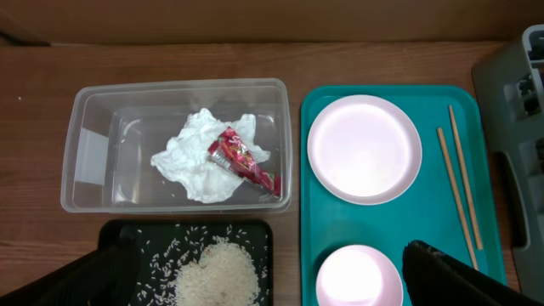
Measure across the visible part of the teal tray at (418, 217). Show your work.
True size: about 30.7 cm
Edge pixels: (300, 197), (488, 176)
Apparent size = sqrt((488 - 300)^2 + (197 - 176)^2) = 189 px
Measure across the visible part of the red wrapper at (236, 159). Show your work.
True size: about 10.6 cm
Edge pixels: (217, 139), (264, 188)
Apparent size = sqrt((264 - 217)^2 + (188 - 139)^2) = 68 px
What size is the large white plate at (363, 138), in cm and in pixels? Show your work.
True size: about 18.7 cm
Edge pixels: (308, 150), (421, 150)
Apparent size = 421 - 308 = 113 px
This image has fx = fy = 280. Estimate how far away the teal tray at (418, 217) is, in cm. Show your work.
Depth = focal length * true size / apparent size = 280 * 30.7 / 189 = 45.5 cm
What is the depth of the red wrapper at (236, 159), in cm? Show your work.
Depth = focal length * true size / apparent size = 280 * 10.6 / 68 = 43.6 cm
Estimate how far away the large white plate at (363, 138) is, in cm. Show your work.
Depth = focal length * true size / apparent size = 280 * 18.7 / 113 = 46.3 cm
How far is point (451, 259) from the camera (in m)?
0.08
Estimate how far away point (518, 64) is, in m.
0.41
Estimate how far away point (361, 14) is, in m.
0.45
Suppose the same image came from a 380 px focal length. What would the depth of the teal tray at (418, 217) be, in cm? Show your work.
Depth = focal length * true size / apparent size = 380 * 30.7 / 189 = 61.7 cm
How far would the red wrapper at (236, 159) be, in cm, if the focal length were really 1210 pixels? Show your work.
Depth = focal length * true size / apparent size = 1210 * 10.6 / 68 = 188.6 cm
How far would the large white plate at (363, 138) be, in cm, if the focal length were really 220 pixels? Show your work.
Depth = focal length * true size / apparent size = 220 * 18.7 / 113 = 36.4 cm
